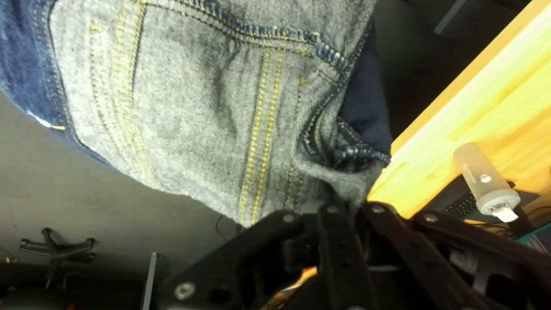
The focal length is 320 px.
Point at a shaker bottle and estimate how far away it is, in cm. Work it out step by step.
Location: (480, 172)
Endpoints: (455, 150), (513, 220)
Size in the image = √((513 - 455)² + (220 - 150)²) = 91 px
Physical size ≈ 22.4 cm
Distance from the camera = focal length × physical size / size in the image = 320 × 22.4 / 91 = 78.8 cm
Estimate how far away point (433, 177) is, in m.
0.989
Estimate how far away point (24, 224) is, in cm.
266.1
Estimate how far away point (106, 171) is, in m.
2.201
